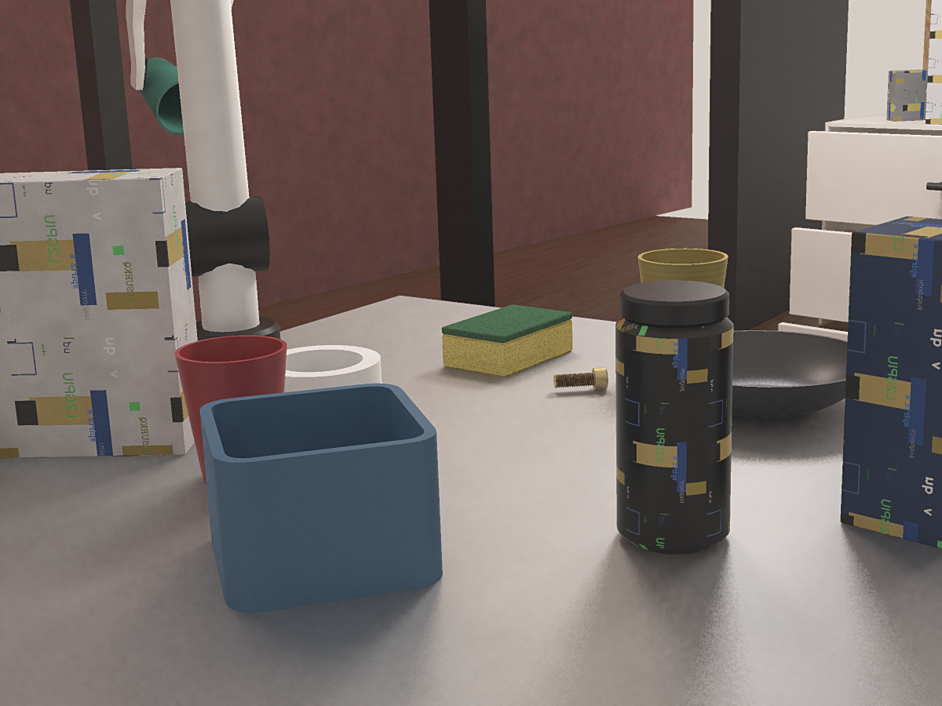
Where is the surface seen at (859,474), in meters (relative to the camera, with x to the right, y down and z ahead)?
(0.232, 0.073, 0.780)

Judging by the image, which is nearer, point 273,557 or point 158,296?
point 273,557

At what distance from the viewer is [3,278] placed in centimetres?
93.5

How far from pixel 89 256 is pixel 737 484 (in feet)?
1.566

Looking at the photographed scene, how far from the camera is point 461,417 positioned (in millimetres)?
1030

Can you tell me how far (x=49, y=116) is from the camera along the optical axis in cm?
369.7

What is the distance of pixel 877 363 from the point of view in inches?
29.81

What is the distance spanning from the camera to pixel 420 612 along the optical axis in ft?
2.287

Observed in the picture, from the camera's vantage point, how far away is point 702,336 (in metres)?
0.722

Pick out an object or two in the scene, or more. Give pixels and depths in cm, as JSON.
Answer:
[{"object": "sponge", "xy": [507, 340], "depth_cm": 113.2}, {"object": "bin", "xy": [321, 496], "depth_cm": 69.7}]

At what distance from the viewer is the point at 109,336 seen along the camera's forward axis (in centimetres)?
94.3

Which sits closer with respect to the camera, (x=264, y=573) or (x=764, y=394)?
(x=264, y=573)

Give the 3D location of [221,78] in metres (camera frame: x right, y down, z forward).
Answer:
(-0.221, -0.243, 1.160)

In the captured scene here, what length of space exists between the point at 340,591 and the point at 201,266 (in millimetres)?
529

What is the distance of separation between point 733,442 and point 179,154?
3340 millimetres

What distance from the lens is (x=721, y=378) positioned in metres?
0.736

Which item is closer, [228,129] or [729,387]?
[729,387]

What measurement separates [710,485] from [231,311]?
0.575 metres
